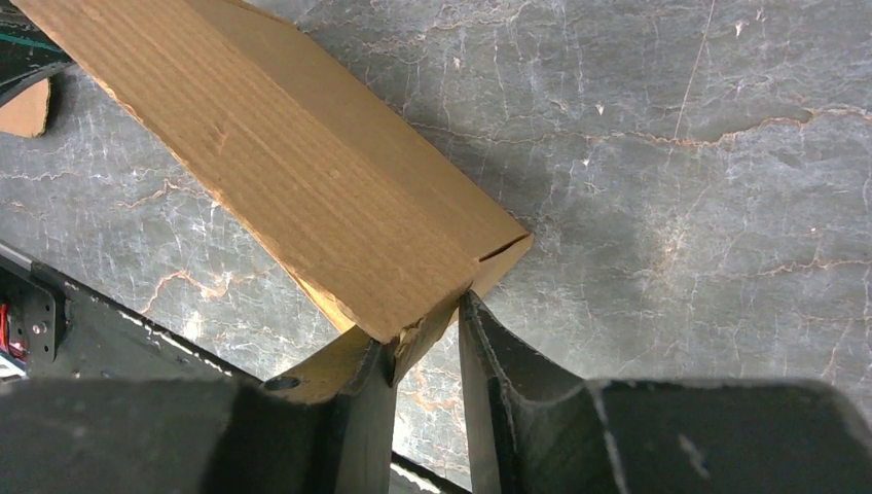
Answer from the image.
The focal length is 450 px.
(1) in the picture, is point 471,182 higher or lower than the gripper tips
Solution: higher
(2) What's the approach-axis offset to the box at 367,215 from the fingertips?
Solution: 0.4 in
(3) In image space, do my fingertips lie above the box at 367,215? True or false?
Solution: false
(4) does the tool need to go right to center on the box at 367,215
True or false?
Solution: false
